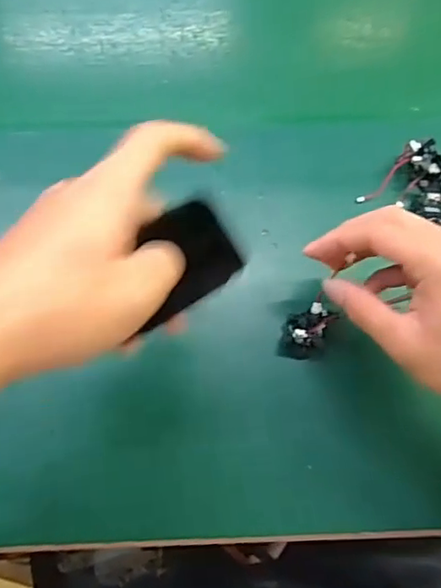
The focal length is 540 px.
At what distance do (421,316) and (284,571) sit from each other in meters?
0.263

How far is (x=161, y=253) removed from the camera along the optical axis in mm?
227

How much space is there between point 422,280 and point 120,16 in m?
0.352

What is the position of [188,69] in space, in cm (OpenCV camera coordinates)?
(-2.9, -19.9, 46.6)

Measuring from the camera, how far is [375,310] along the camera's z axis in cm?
32.2

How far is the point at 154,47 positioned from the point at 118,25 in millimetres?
39

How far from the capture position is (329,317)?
379mm

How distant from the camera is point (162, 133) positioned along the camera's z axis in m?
0.241

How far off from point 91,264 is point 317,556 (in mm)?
365

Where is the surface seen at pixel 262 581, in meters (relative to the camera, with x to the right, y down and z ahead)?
(0.030, 0.223, 0.453)

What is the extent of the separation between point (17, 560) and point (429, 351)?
0.311 m

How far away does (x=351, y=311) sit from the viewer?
33.4 centimetres

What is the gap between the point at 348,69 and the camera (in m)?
1.395

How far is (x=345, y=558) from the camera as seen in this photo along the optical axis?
46.6cm

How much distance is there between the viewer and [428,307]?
0.302 meters

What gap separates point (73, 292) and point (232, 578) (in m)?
0.349

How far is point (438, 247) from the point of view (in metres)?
0.302

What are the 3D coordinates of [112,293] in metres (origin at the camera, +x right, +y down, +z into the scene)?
(-0.041, -0.001, 0.203)
